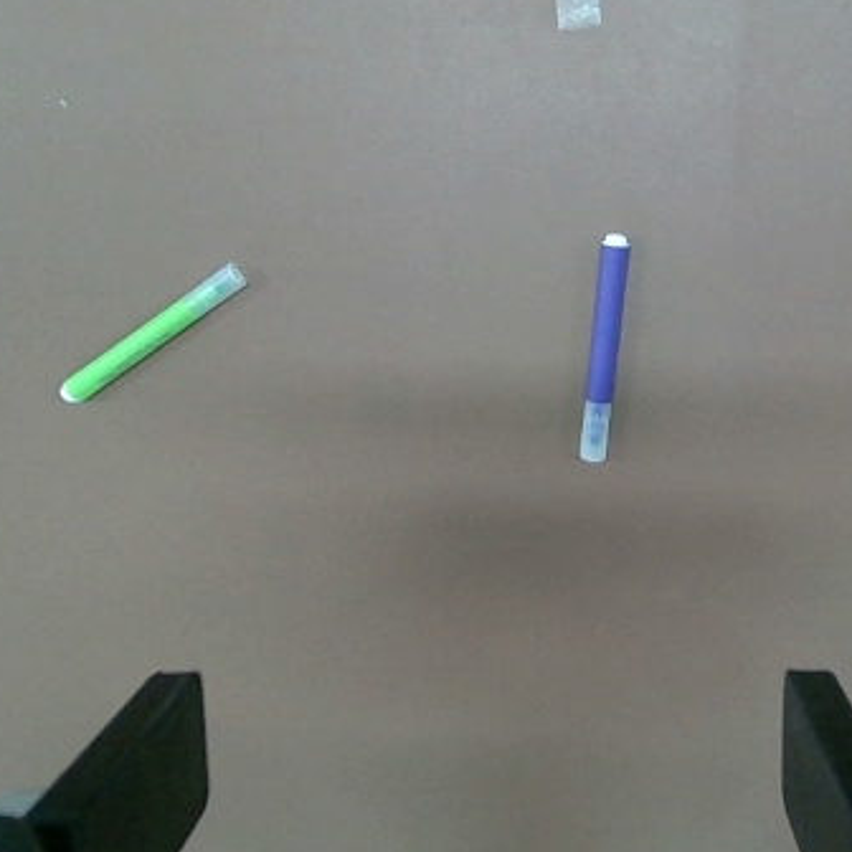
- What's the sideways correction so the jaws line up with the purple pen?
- Right: 3.5 centimeters
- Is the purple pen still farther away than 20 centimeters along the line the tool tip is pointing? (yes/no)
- Yes
